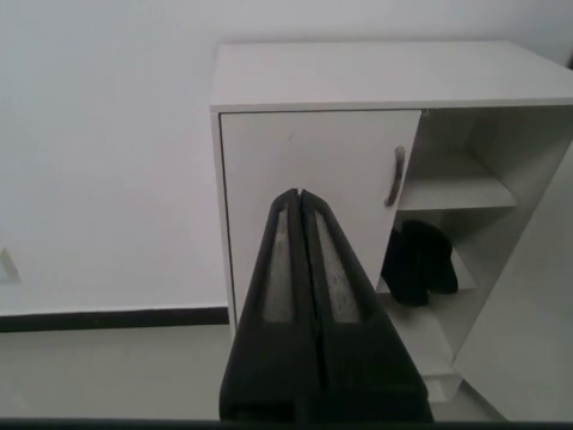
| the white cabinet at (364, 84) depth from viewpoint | 50.5 centimeters |
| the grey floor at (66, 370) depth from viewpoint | 96.5 centimeters |
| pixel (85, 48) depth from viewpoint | 64.5 centimeters |
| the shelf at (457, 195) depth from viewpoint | 68.2 centimeters |
